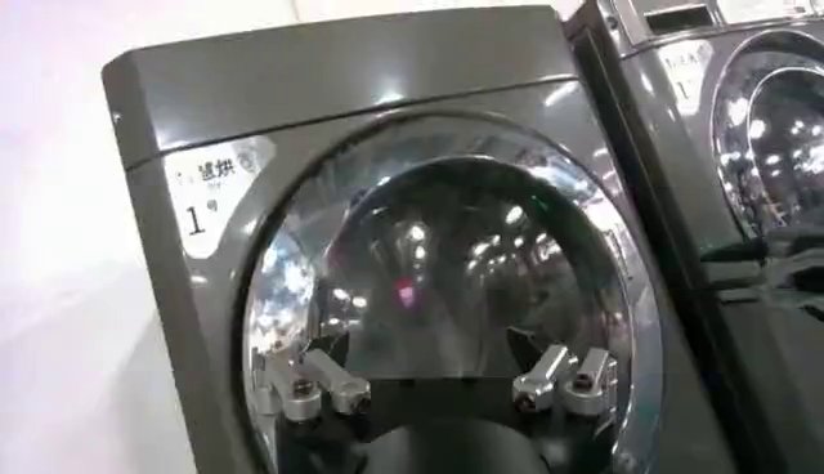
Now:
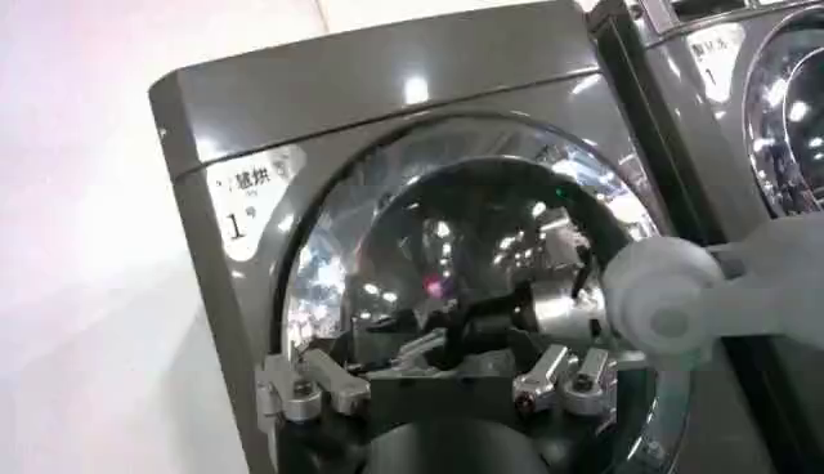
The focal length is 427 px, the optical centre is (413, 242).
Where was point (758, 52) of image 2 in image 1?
[724, 69]
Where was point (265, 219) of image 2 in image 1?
[228, 214]
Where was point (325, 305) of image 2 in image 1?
[291, 310]
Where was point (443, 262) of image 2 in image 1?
[416, 266]
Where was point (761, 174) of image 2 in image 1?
[728, 187]
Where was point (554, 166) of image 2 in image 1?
[532, 170]
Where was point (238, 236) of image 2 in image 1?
[198, 231]
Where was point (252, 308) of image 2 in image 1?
[212, 310]
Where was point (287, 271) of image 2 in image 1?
[251, 270]
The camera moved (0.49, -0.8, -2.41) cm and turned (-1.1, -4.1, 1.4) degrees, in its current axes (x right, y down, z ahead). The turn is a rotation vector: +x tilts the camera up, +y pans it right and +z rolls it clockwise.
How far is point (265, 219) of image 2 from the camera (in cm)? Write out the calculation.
In image 1: (228, 214)
Lens distortion: small
With the camera's turn undone = (228, 214) rotated by (1.1, 4.1, -1.4) degrees = (262, 211)
Shift in y = 211 - 219 = -8 px, too small to triangulate
Estimated depth ≈ 51.7 cm
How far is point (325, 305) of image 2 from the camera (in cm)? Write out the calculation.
In image 1: (291, 310)
Lens distortion: small
With the camera's turn undone = (291, 310) rotated by (1.1, 4.1, -1.4) degrees = (325, 303)
Shift in y = 303 - 305 = -2 px, too small to triangulate
Estimated depth ≈ 49.8 cm
